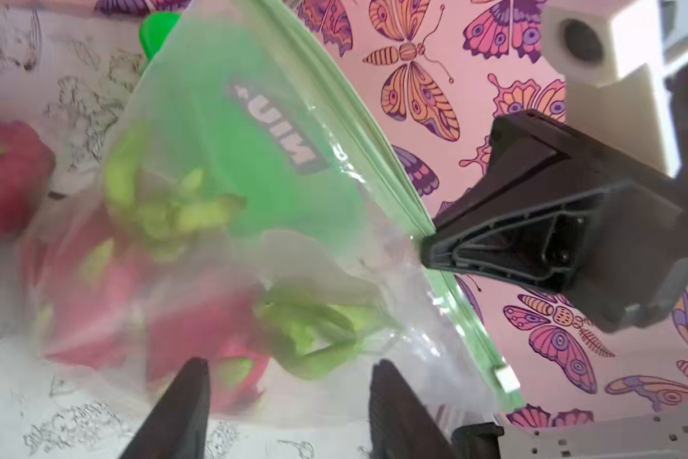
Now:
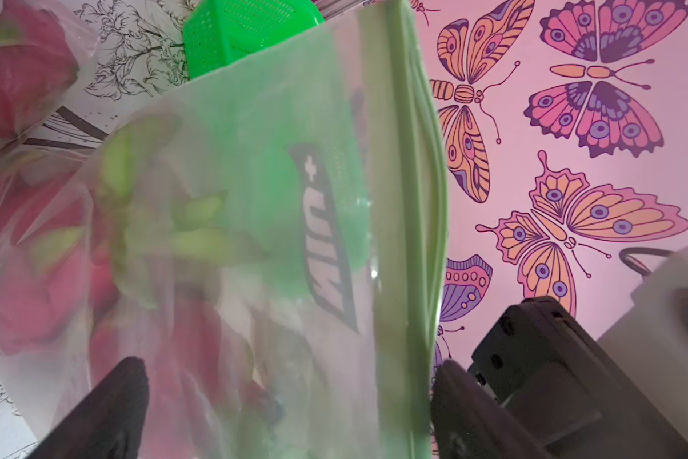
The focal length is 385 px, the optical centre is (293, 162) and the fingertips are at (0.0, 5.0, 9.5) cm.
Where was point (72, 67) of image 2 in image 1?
[50, 156]
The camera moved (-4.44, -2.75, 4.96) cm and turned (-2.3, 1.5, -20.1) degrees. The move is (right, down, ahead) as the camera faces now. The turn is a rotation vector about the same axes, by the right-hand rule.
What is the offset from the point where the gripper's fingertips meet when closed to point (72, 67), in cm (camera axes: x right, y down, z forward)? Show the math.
Match in image 1: (50, 156)
Lens distortion: small
Without the rotation = (50, 156) rotated by (2.3, -1.5, 20.1) degrees = (54, 54)
Parallax in x = 54 − 72 = -18 px
Pixels from centre = 54 − 293 = -239 px
Depth = (focal length × move right − pixels from centre × move ahead) ÷ parallax = (385 × (-4.44) − (-239) × 4.96) ÷ (-18) = (-1709.4 − (-1185.44)) ÷ (-18) = -523.96 ÷ (-18) = 29.1 cm
Right of the camera ≈ -16.7 cm
Down from the camera ≈ -6.7 cm
From the fingertips = (right, down, depth) − fingertips = (-16.7, -6.7, 29.1) − (0.0, 5.0, 9.5) = (-16.7, -11.7, 19.6) cm
Would the fingertips close on that exact spot? no
